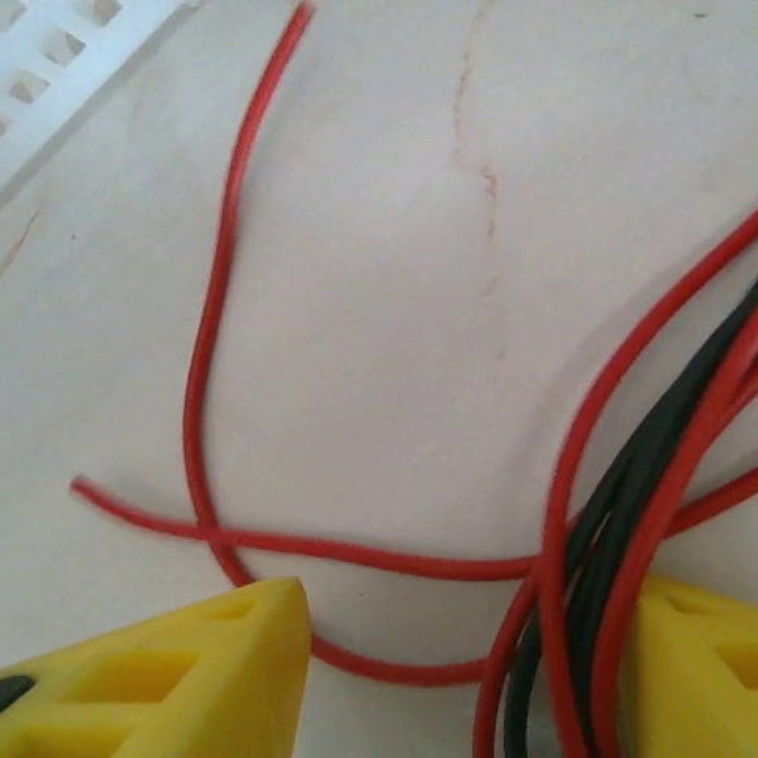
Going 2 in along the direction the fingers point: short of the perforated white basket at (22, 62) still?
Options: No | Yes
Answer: Yes
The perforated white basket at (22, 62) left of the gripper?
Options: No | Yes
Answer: Yes
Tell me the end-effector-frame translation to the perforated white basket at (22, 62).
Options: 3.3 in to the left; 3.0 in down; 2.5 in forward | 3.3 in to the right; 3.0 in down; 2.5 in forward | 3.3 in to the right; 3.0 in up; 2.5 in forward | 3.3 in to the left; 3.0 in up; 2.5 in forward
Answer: 3.3 in to the left; 3.0 in up; 2.5 in forward
